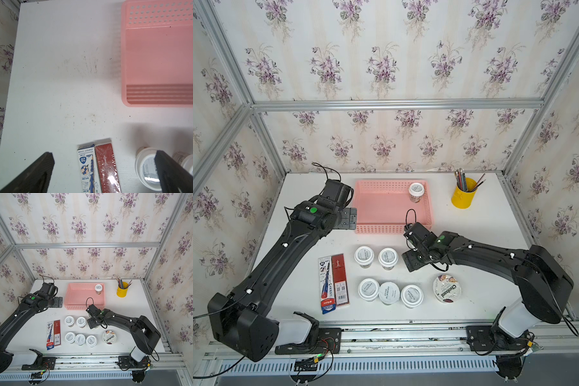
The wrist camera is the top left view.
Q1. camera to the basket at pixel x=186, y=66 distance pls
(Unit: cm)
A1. 29.1 cm.

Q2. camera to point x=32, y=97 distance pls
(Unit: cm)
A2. 36.6 cm.

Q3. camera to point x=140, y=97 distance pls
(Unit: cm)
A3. 30.1 cm.

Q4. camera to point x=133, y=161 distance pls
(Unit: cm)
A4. 28.2 cm.

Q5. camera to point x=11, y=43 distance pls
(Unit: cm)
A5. 45.1 cm.

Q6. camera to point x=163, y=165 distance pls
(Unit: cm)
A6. 8.0 cm.

